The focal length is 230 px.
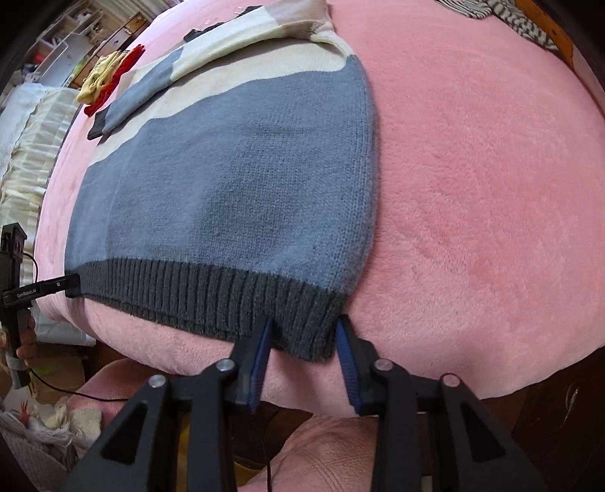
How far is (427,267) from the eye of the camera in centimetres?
10.9

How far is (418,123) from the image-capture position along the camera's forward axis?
0.119m

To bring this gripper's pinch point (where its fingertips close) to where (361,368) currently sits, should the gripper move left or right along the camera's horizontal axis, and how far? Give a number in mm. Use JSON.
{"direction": "right", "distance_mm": 20}

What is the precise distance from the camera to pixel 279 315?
0.118m

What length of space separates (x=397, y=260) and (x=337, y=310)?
41 millimetres

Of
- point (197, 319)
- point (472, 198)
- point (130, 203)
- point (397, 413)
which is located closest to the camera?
point (397, 413)

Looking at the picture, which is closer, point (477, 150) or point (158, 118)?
point (477, 150)

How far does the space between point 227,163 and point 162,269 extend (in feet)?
0.289

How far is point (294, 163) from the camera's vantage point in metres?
0.129

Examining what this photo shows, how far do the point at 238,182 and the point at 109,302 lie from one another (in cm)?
18.7

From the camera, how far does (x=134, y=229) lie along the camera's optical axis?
0.162 meters

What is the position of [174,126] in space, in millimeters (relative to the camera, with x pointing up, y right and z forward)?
(134, -128, 175)

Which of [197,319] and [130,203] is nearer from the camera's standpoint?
[197,319]

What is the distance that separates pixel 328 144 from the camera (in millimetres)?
125

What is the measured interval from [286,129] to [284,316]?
116 mm

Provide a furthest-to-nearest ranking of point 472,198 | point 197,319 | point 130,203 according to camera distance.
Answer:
1. point 130,203
2. point 197,319
3. point 472,198

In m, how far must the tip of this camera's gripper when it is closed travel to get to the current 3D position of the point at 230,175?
0.105

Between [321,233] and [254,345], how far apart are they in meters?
0.063

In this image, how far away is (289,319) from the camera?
11.6 cm

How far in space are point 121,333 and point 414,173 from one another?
282 millimetres

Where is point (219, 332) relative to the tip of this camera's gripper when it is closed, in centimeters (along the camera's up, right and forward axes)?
(-0.7, -5.3, 0.2)

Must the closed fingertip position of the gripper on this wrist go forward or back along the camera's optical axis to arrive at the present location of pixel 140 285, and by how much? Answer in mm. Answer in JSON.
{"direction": "forward", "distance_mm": 24}

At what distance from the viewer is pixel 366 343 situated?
90 mm

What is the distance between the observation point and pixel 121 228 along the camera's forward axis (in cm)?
16.9

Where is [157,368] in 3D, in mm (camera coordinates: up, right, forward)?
(-101, -137, 171)

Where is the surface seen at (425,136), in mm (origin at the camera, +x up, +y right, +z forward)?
(79, 77, 117)

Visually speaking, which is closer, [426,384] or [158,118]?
[426,384]
